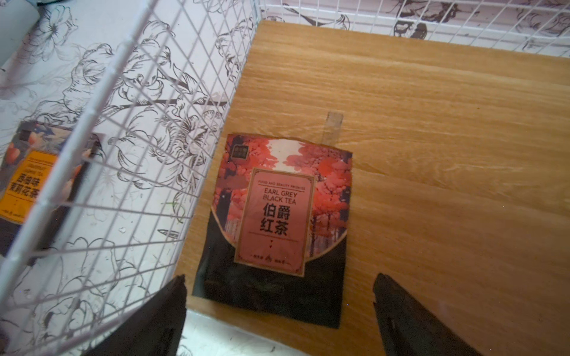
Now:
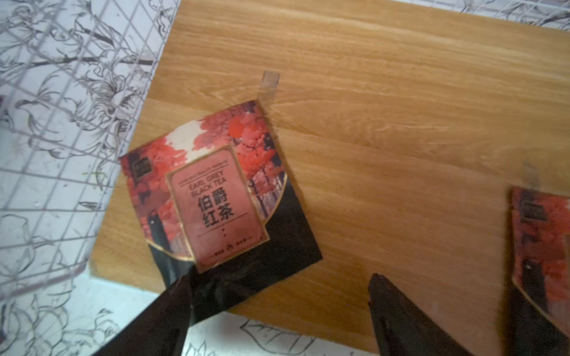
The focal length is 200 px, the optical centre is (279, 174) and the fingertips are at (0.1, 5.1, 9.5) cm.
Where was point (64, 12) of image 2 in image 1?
[149, 62]
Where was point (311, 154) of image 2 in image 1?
[378, 192]
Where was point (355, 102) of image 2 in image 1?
[420, 141]
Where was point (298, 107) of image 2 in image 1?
[362, 146]
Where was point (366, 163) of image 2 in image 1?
[436, 204]
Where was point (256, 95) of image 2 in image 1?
[321, 134]
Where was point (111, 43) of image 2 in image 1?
[187, 87]
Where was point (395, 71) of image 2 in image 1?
[460, 111]
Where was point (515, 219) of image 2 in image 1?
out of view
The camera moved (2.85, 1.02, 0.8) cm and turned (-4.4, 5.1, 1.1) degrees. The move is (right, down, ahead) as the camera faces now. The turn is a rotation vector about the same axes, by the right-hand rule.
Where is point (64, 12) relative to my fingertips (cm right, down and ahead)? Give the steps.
In image 1: (149, 62)
Lens distortion: small
Without the rotation = (149, 62) rotated by (4.4, -5.1, -1.1) degrees = (112, 35)
Parallax in x = 112 − 64 = 48 px
Pixels from centre = 112 − 279 = -167 px
Depth = (focal length × move right − pixels from centre × move ahead) / parallax = (200 × 2.85 − (-167) × 0.8) / 48 = (570 − (-133.6)) / 48 = 703.6 / 48 = 14.7 cm
Right of the camera ≈ -15.9 cm
Down from the camera ≈ -11.1 cm
Offset = (right, down, depth) − fingertips = (-15.9, -11.1, 14.7) − (0.1, 5.1, 9.5) = (-16.0, -16.2, 5.2) cm
Between the fingers? no
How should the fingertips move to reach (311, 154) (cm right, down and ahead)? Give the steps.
In image 1: (378, 192)
Lens distortion: small
Without the rotation = (378, 192) rotated by (4.4, -5.1, -1.1) degrees = (357, 175)
Parallax in x = 357 − 311 = 46 px
Pixels from centre = 357 − 279 = 78 px
Depth = (focal length × move right − pixels from centre × move ahead) / parallax = (200 × 2.85 − 78 × 0.8) / 46 = (570 − 62.4) / 46 = 507.6 / 46 = 11.0 cm
Right of the camera = (x − centre x) × depth / focal length = (311 − 279) × 11.0 / 200 = 1.8 cm
Down from the camera = (y − centre y) × depth / focal length = (154 − 174) × 11.0 / 200 = -1.1 cm
Offset = (right, down, depth) − fingertips = (1.8, -1.1, 11.0) − (0.1, 5.1, 9.5) = (1.7, -6.2, 1.5) cm
Between the fingers? no
